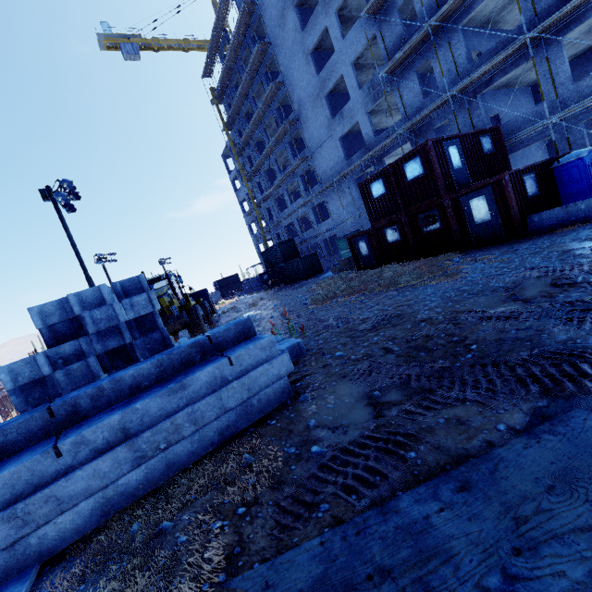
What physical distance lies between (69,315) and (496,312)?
7.90 metres

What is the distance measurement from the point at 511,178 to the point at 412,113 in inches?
523

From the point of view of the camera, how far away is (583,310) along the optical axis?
4.52 meters

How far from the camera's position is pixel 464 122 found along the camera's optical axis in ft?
61.4

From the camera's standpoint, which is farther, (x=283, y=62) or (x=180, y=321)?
(x=283, y=62)

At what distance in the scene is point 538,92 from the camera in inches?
837

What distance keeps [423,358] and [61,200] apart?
20782 mm

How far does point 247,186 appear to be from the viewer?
42.3 metres

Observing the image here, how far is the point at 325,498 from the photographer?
2836mm

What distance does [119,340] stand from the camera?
5367 mm

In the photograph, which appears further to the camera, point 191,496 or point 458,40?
point 458,40

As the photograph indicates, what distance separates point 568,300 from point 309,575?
6062mm

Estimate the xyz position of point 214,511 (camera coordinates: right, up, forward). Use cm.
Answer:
(-81, -212, 291)

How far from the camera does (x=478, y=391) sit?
348cm

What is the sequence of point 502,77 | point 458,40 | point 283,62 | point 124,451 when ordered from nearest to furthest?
point 124,451, point 502,77, point 458,40, point 283,62

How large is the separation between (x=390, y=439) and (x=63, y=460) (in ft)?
12.7

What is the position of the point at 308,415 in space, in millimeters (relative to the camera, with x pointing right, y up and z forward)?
(182, -1745, 4312)

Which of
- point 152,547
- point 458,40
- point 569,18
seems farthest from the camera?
point 458,40

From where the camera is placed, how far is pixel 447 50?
59.4ft

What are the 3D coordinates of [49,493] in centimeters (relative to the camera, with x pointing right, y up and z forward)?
(-286, -229, 343)

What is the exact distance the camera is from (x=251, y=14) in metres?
31.3

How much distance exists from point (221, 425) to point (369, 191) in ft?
51.0

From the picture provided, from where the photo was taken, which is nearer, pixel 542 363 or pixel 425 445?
pixel 425 445
